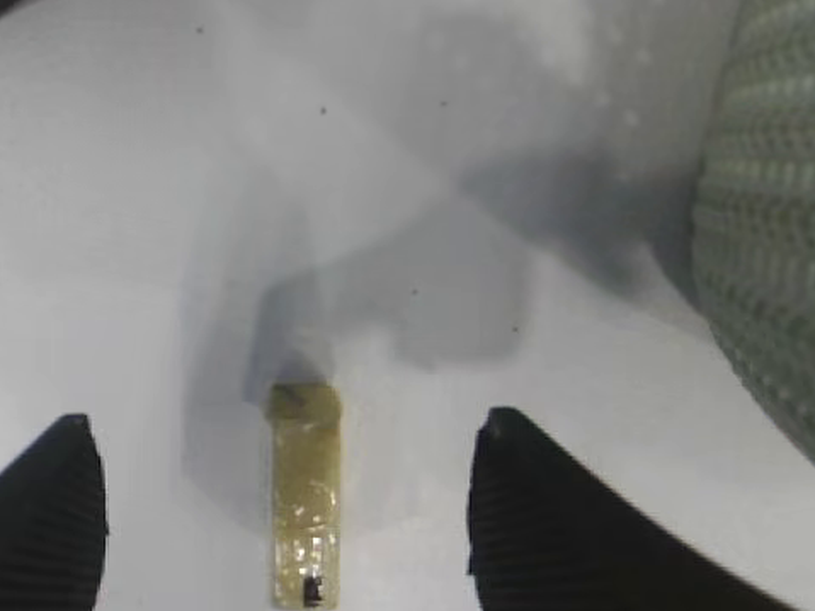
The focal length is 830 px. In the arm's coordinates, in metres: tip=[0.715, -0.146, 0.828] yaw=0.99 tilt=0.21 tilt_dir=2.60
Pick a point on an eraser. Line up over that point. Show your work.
Eraser: at (307, 497)
Where the gripper would land: (279, 372)
Gap right in the picture: about 0.005 m
Gap up in the picture: about -0.016 m
Picture right, in the arm's axes = (cos(yaw), sin(yaw)) = (cos(0.99), sin(0.99)) = (0.549, 0.836)
Picture up, in the arm's axes = (-sin(yaw), cos(yaw)) = (-0.836, 0.549)
Move = gap right * picture right + gap up * picture up = 0.005 * (0.549, 0.836) + (-0.016) * (-0.836, 0.549) = (0.016, -0.005) m
Target = tip + move = (0.715, -0.146) + (0.016, -0.005) = (0.731, -0.151) m
Distance to move = sqrt(0.016^2 + (-0.005)^2) = 0.017 m
Already lined up (within 0.02 m)? 0.017 < 0.02, so yes
